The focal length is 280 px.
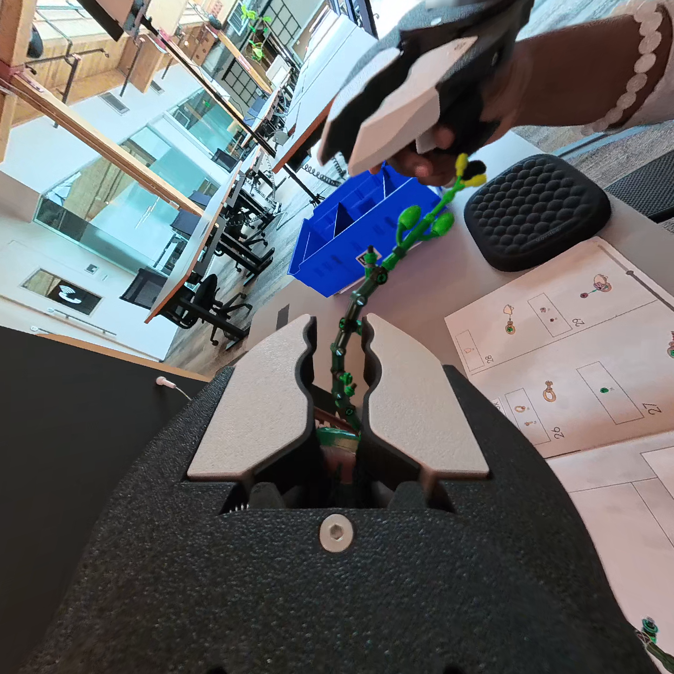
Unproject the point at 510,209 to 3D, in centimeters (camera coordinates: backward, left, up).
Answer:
(-37.0, -22.7, 16.7)

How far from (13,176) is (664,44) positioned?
618.9 cm

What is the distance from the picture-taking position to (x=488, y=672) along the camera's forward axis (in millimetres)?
36

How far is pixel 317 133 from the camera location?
1527 millimetres

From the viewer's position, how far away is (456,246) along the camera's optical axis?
43.3 cm

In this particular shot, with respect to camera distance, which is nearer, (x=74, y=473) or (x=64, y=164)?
(x=74, y=473)

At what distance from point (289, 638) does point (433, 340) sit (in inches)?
14.49

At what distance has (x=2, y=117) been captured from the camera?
3.331 m

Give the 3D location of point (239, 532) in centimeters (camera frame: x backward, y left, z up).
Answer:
(-5.0, 1.7, -3.5)

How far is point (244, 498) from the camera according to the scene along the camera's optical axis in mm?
64

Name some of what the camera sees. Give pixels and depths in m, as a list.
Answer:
- blue bin (350, 240): 0.488 m
- bench (430, 288): 0.430 m
- instruction booklet (569, 364): 0.261 m
- long green stem (359, 302): 0.156 m

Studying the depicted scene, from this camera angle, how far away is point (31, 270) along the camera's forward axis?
3.996m

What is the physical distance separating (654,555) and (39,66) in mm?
6636

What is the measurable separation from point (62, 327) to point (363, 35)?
4895 mm

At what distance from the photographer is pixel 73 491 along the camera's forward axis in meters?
0.257

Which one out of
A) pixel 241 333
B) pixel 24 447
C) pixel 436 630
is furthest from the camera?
pixel 241 333

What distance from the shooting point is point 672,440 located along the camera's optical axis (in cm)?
19.9

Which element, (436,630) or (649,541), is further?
(649,541)
